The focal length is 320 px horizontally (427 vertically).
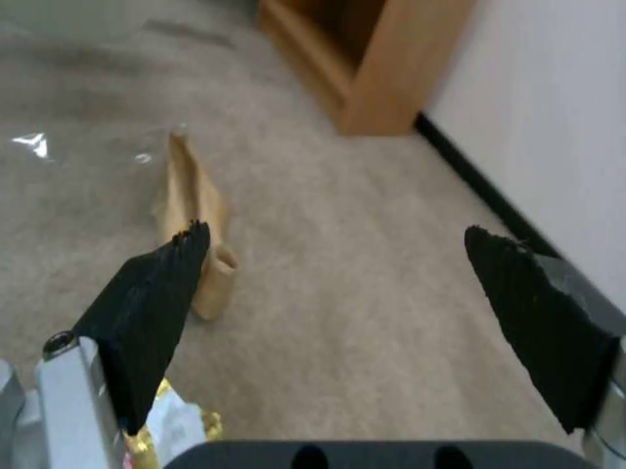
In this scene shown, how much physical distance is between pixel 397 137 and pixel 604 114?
452 mm

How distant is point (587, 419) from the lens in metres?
0.078

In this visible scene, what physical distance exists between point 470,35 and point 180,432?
98.0 cm

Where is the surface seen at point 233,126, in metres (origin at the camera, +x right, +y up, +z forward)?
(-0.142, 0.144, 0.561)

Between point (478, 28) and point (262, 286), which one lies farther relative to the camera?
point (478, 28)

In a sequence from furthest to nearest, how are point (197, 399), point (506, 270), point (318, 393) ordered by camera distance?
point (318, 393), point (197, 399), point (506, 270)

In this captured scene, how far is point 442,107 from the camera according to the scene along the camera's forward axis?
94.4cm

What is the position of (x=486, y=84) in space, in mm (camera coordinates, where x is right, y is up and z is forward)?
(465, 308, 860)

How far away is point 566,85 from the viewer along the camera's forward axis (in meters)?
0.748

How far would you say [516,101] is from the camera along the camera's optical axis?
2.681ft

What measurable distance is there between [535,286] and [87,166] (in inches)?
17.77

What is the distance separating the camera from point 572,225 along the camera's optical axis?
76.6cm

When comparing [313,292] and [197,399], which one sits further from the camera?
[313,292]

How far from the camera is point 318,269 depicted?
0.453 metres

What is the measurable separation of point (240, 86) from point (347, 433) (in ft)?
1.757

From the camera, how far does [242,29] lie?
32.98 inches

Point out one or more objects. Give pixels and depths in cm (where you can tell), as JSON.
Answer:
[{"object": "paper bag", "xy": [195, 214]}, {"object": "wrapper", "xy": [173, 423], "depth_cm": 23.2}]

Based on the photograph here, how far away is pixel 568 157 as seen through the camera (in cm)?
75.8
